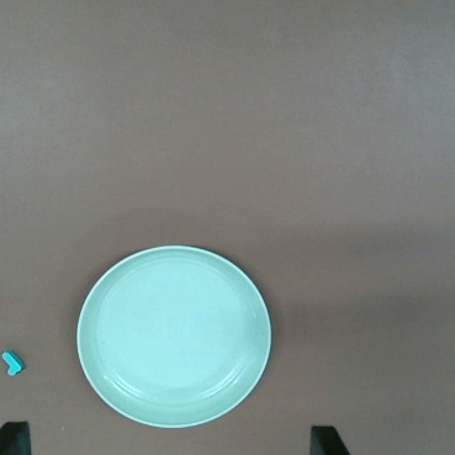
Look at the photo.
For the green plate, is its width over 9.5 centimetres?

yes

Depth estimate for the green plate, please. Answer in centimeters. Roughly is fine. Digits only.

51

